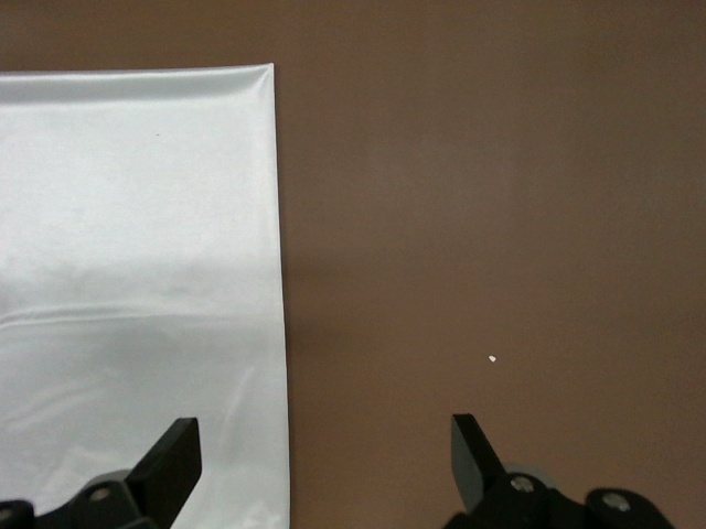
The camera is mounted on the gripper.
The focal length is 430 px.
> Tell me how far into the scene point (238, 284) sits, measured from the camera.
Around 23.2 in
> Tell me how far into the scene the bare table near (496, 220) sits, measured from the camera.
Around 23.0 in
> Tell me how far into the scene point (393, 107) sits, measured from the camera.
Around 22.4 in
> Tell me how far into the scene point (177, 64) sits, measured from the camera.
Around 22.0 in
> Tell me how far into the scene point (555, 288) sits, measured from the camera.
Around 23.4 in
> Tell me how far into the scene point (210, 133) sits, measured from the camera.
Around 22.4 in
